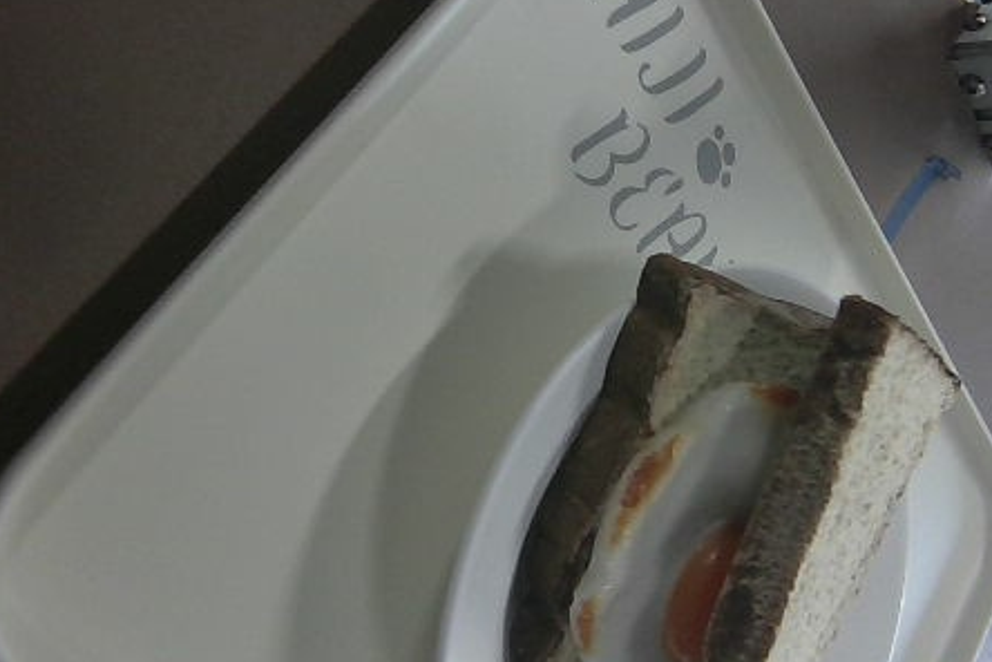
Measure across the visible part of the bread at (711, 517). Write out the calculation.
Physical span: about 8.4 cm
Edges: (566, 453), (856, 582)
Apparent span = sqrt((856 - 566)^2 + (582 - 453)^2) = 317 px
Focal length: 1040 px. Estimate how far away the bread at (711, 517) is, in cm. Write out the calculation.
Depth = focal length * physical span / apparent span = 1040 * 8.4 / 317 = 27.6 cm
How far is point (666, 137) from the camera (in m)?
0.333
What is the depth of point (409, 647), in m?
0.279
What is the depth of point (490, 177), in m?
0.294
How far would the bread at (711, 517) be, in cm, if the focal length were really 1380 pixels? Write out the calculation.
Depth = focal length * physical span / apparent span = 1380 * 8.4 / 317 = 36.6 cm
